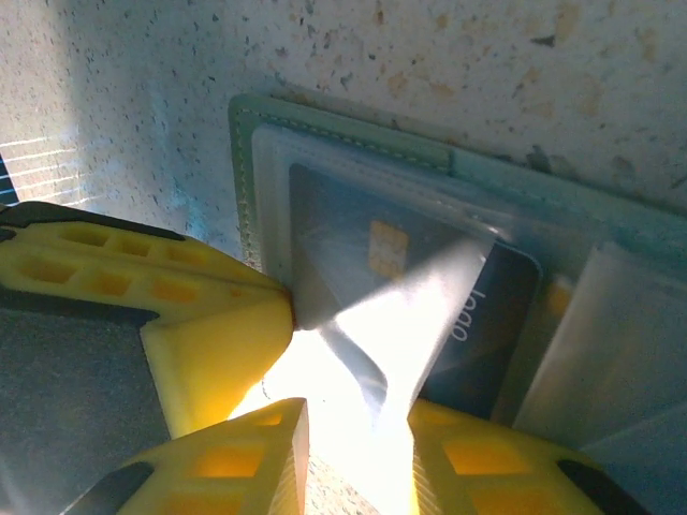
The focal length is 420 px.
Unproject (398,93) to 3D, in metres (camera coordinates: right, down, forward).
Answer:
(0.009, -0.029, 0.073)

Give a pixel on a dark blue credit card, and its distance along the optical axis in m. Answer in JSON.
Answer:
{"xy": [472, 323], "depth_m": 0.070}

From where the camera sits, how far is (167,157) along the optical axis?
0.490 ft

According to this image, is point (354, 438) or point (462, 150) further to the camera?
point (354, 438)

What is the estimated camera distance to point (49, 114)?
0.240 meters

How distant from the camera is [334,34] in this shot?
0.257 feet

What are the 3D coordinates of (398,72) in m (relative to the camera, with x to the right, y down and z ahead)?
(0.009, -0.032, 0.072)

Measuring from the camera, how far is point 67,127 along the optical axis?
0.226 metres

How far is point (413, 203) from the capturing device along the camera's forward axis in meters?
0.070

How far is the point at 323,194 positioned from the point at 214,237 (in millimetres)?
76

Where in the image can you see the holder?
[246,162]

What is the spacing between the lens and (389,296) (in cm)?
8.1

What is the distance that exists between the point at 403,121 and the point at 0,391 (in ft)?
0.277

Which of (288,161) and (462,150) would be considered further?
(288,161)

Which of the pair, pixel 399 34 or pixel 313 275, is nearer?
pixel 399 34

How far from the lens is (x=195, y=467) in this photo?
6.6cm

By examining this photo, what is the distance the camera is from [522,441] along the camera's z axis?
2.69 inches
